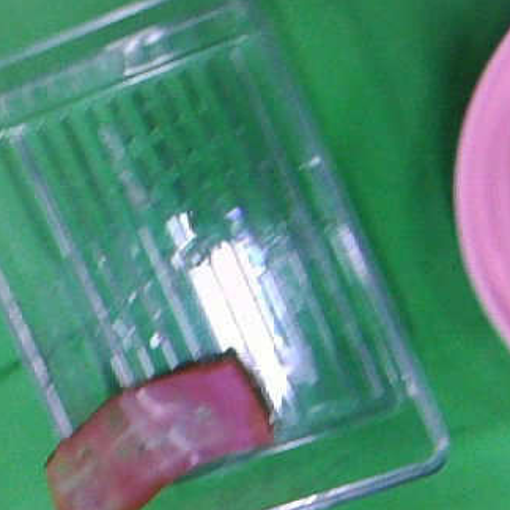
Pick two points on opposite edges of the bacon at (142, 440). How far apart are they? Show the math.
Real size ≈ 4.4 cm
Endpoints: (112, 399), (172, 481)
Size in the image = √((172 − 112)² + (481 − 399)²) = 102 px
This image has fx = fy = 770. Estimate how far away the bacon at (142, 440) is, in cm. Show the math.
Distance from the camera = focal length × real size ÷ size in the image = 770 × 4.4 ÷ 102 = 33.2 cm
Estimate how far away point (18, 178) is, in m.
0.330
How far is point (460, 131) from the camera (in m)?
0.315
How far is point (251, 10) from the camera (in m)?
0.316
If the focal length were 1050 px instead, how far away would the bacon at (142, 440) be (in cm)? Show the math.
Distance from the camera = focal length × real size ÷ size in the image = 1050 × 4.4 ÷ 102 = 45.3 cm
